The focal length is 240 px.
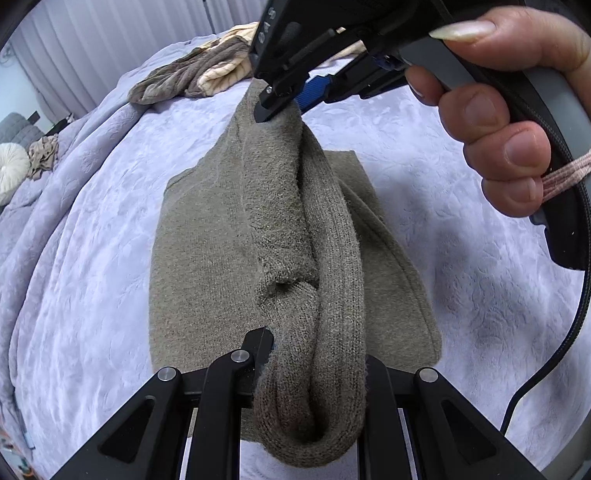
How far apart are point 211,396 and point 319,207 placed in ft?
0.297

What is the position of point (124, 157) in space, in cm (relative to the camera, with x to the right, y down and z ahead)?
(-34.5, -17.0, 37.5)

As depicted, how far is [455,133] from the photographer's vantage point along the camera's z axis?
0.213 feet

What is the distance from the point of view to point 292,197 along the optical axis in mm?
113

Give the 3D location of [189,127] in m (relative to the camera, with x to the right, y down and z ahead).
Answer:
(-0.190, -0.201, 0.365)

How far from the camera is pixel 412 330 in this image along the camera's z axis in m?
0.149

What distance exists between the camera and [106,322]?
219mm

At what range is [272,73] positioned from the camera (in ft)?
0.321

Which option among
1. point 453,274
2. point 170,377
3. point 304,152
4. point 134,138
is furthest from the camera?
point 134,138

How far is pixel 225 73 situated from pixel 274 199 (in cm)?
44.5

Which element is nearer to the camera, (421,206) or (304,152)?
(304,152)

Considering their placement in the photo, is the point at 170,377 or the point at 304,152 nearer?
the point at 170,377

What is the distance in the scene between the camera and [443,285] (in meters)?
0.177

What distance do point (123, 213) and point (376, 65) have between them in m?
0.366

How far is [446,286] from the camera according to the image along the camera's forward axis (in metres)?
0.175

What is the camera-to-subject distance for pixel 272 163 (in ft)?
0.403

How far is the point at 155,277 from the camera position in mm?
195

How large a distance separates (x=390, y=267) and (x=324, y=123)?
22.3 cm

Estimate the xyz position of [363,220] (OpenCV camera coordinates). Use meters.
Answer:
(0.057, -0.017, 0.197)

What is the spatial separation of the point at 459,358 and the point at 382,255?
10.9 centimetres

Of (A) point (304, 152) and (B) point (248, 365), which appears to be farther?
(A) point (304, 152)

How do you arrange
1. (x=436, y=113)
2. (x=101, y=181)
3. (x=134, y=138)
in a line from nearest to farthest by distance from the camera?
1. (x=436, y=113)
2. (x=101, y=181)
3. (x=134, y=138)

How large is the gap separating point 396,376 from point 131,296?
0.925 ft
